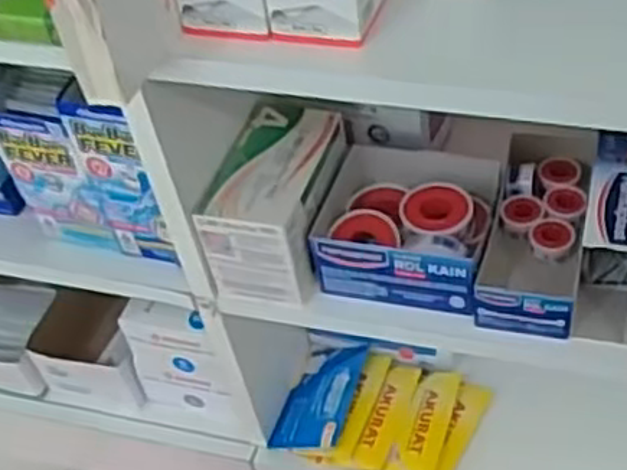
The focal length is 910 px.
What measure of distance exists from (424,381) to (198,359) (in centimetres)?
21.4

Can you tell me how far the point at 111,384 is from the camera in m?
0.905

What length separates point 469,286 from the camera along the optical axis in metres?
0.629

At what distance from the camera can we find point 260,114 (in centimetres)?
72.3

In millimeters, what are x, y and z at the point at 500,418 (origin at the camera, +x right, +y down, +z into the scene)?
(180, 176, 841)

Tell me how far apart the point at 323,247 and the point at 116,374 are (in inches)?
13.33

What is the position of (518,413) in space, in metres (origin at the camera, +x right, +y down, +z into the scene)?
(0.196, 0.169, 0.837)

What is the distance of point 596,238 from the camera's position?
0.568 m

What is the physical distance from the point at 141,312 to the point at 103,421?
0.186 m

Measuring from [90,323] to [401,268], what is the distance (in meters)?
0.427

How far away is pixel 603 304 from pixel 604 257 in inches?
1.37

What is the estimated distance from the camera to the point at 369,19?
1.763ft

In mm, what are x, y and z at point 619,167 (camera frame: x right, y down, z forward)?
(209, -45, 607)

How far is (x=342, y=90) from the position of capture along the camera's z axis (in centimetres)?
62.6

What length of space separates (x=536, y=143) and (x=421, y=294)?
17.7 centimetres

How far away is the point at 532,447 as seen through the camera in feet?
2.725

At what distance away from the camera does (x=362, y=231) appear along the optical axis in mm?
682

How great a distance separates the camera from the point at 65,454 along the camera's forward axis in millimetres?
1210
